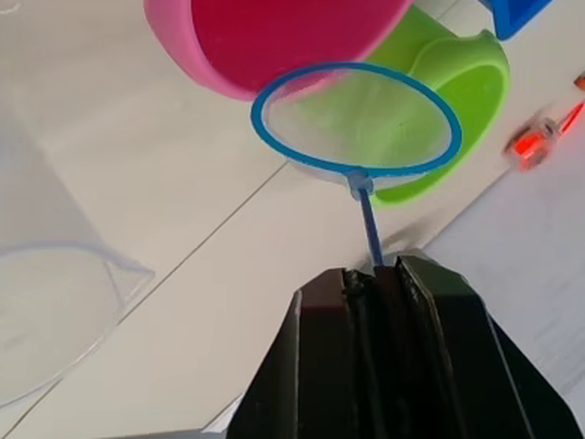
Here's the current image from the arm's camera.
measured depth of the surface at x=298, y=322:
3 inches
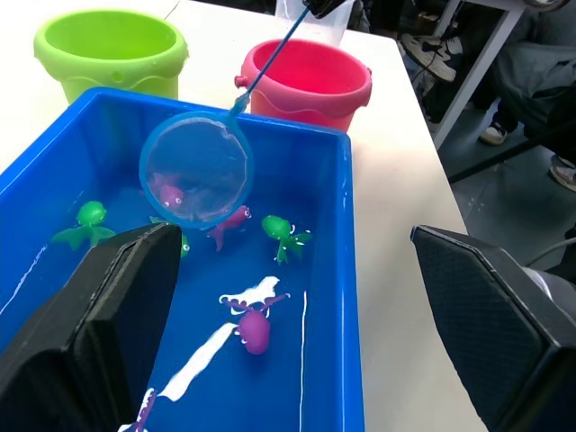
measured depth of the pink fish seen at x=171, y=193:
9 inches
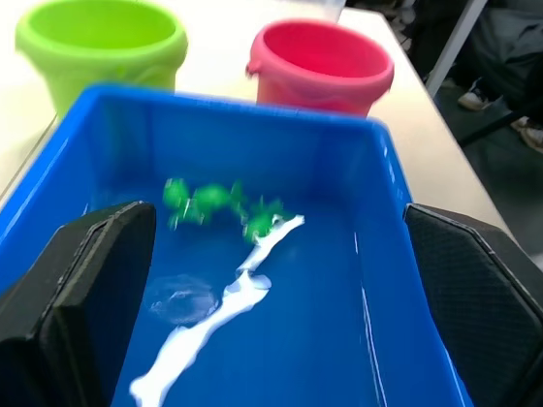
measured depth of the surface at x=305, y=358:
8 inches
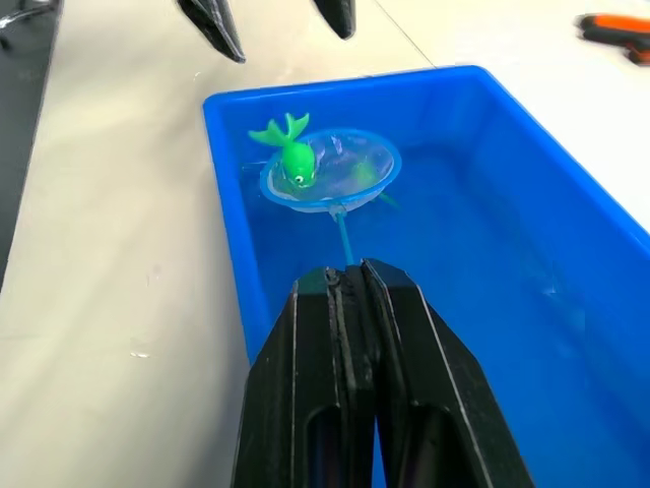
measured depth of the surface at x=45, y=251:
10 inches
